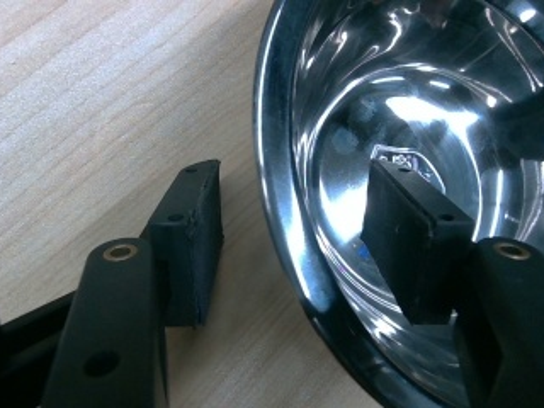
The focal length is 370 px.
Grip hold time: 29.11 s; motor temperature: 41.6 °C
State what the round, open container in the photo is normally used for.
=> It is normally used for holding, mixing or serving food.
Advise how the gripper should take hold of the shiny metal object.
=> Pinch the rim firmly and keep it level.
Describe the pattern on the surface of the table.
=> The table has a light wood-grain pattern with fine streaks.
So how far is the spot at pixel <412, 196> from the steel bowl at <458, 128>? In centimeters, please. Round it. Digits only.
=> 6
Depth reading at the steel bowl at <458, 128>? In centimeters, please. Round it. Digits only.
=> 12
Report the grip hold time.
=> The grip hold time is 29.11 s.
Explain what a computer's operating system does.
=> An operating system manages the computer's hardware and lets other programs run on it.
